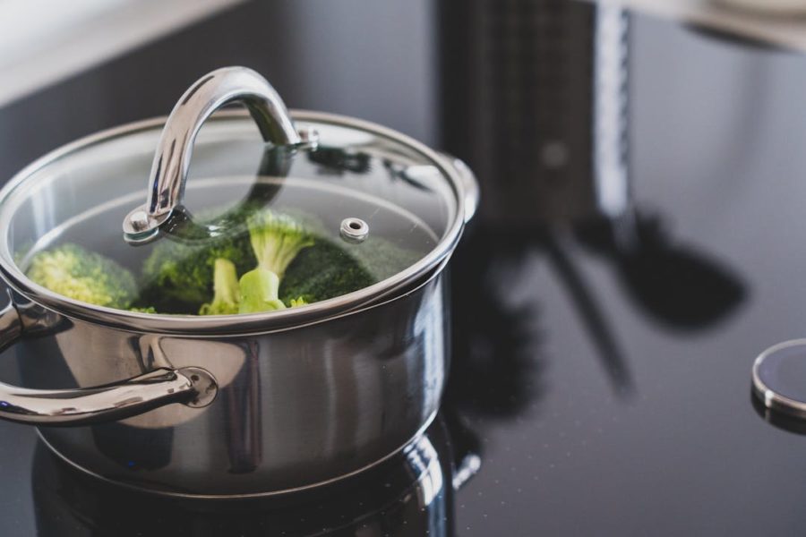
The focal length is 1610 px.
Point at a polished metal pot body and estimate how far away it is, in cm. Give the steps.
Pixel: (256, 396)
Endpoints: (41, 429), (442, 382)
Apparent span = √((442 − 41)² + (429 − 382)²) = 404 px
Actual span ≈ 17.4 cm
Depth = focal length × actual span ÷ apparent span = 1610 × 17.4 ÷ 404 = 69.3 cm
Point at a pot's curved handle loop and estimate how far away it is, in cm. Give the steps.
Pixel: (191, 126)
Endpoints: (123, 225), (264, 80)
Apparent span = √((264 − 123)² + (225 − 80)²) = 202 px
Actual span ≈ 9.1 cm
Depth = focal length × actual span ÷ apparent span = 1610 × 9.1 ÷ 202 = 72.5 cm
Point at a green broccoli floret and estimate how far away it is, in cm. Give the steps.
Pixel: (342, 268)
Endpoints: (281, 283), (421, 254)
Apparent span = √((421 − 281)² + (283 − 254)²) = 143 px
Actual span ≈ 6.4 cm
Depth = focal length × actual span ÷ apparent span = 1610 × 6.4 ÷ 143 = 72.1 cm
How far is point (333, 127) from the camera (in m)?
0.825
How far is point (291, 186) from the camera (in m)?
0.773
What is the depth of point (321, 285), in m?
0.715
